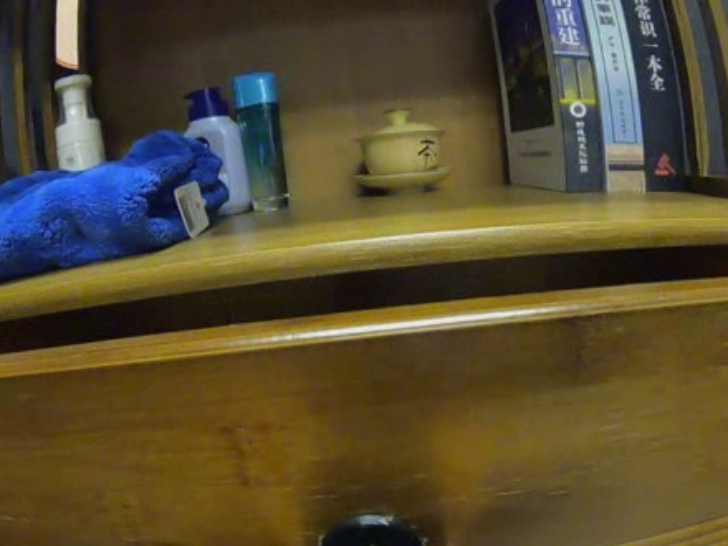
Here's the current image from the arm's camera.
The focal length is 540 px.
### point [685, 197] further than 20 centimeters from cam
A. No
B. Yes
B

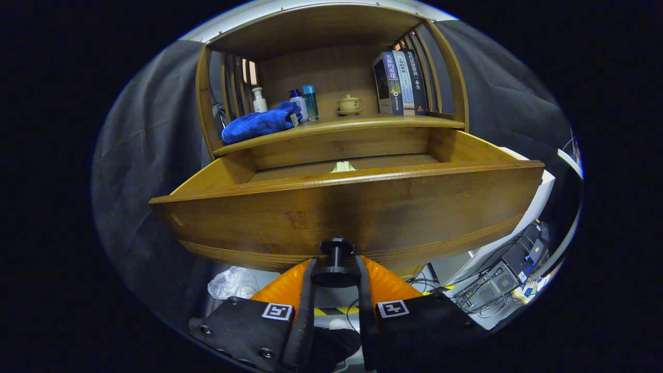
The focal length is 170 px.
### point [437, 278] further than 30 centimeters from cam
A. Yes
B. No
A

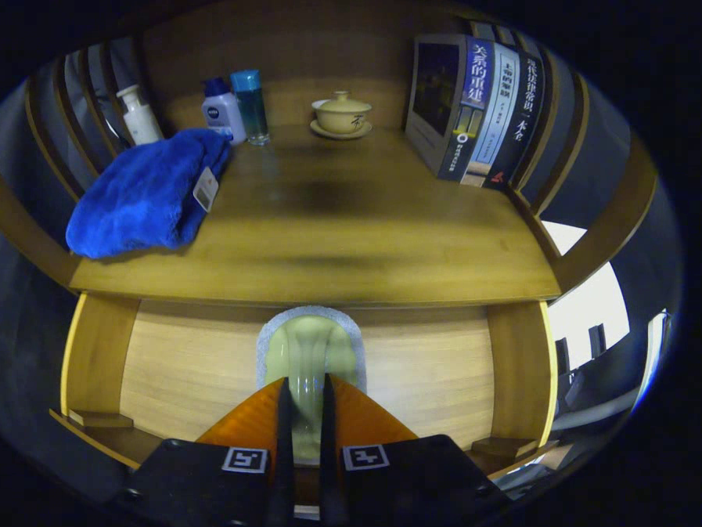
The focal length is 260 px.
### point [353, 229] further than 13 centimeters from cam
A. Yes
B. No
A

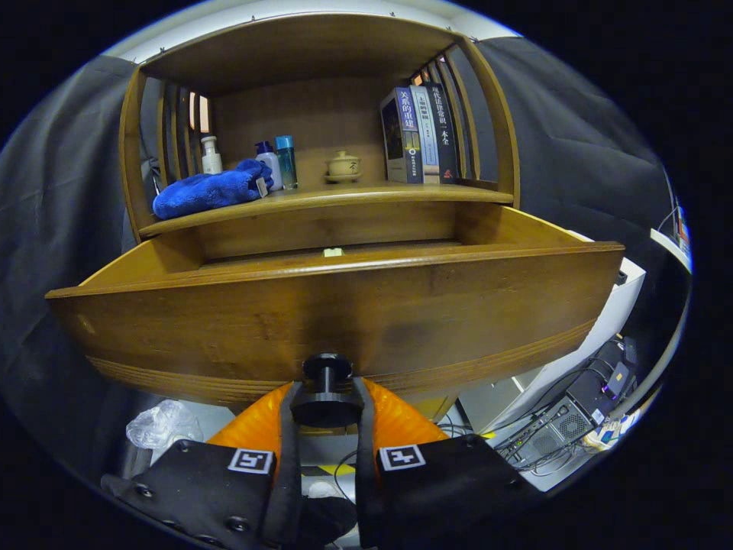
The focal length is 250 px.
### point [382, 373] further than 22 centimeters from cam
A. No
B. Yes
A

